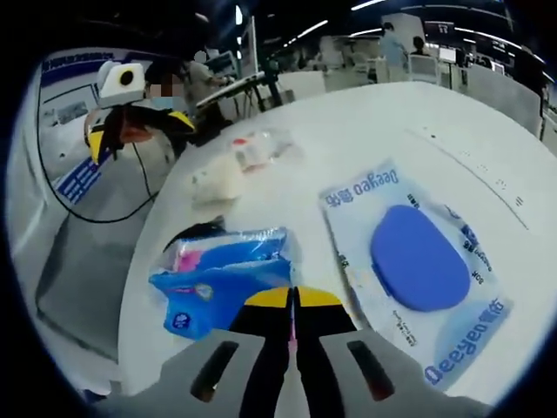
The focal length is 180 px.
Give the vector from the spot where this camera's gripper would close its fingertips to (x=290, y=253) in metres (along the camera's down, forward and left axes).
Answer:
(-0.006, 0.045, 0.010)

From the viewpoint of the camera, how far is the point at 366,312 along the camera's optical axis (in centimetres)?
10.2

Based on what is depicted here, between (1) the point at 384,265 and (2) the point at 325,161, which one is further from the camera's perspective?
(2) the point at 325,161

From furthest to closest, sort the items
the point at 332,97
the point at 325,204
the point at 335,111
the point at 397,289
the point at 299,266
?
the point at 332,97, the point at 335,111, the point at 325,204, the point at 299,266, the point at 397,289

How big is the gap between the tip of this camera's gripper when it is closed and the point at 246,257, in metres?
0.056

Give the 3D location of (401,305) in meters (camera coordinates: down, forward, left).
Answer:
(0.074, 0.099, -0.081)

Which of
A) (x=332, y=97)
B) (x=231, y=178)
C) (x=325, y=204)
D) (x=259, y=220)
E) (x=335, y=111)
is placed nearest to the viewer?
(x=325, y=204)

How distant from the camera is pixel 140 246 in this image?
25.3 cm

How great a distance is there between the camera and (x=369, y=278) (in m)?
0.122

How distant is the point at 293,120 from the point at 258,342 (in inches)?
19.29

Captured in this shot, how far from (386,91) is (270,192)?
0.608 metres

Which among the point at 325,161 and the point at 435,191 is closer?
the point at 435,191

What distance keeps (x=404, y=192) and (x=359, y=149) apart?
5.01 inches

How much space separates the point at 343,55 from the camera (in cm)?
337.6

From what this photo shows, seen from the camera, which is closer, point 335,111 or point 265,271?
point 265,271

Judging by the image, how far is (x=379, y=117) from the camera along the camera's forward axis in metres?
0.346

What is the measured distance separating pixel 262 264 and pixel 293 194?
12.0cm

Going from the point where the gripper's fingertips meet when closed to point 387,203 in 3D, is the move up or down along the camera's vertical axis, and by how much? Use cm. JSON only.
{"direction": "up", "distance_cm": 5.5}

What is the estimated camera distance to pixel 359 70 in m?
3.449

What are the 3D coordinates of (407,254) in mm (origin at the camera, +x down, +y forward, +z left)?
(41, 121, -95)

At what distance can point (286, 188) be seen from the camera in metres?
0.248

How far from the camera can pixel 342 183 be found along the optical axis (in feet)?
0.733

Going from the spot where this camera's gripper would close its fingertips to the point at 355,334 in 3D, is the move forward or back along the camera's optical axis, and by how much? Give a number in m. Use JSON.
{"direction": "back", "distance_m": 0.075}

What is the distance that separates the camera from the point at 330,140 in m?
0.318

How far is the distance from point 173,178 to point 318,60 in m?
4.985

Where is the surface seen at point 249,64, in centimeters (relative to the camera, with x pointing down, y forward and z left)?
(-55.2, 57.3, 15.9)

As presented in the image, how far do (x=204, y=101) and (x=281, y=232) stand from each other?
1.907 feet
